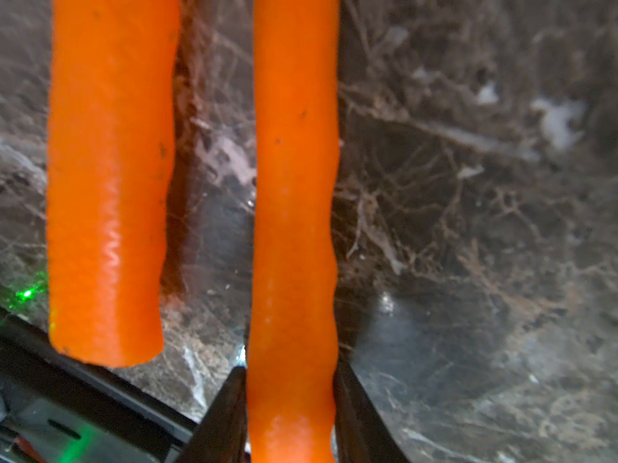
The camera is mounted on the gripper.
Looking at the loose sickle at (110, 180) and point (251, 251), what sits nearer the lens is the loose sickle at (110, 180).
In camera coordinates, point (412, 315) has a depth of 0.084 meters.
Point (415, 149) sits 0.065 meters from the camera.
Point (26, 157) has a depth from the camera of 0.071 meters.
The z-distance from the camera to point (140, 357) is 0.073 meters.
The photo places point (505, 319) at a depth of 0.083 meters.
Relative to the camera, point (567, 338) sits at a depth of 0.084 meters.
